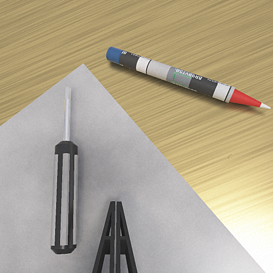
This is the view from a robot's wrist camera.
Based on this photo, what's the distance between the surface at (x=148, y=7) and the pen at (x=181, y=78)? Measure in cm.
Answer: 7.9 cm.
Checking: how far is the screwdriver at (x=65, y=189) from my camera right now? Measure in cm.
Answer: 16.3 cm.
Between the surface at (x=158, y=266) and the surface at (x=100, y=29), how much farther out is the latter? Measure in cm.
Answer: 6.2 cm.
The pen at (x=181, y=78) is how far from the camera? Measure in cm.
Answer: 18.4 cm.
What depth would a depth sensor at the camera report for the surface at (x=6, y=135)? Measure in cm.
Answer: 19.9 cm.
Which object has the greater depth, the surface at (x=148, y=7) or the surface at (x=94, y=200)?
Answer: The surface at (x=148, y=7).
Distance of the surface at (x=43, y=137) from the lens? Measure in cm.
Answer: 19.4 cm.
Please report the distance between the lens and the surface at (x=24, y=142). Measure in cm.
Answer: 19.5 cm.
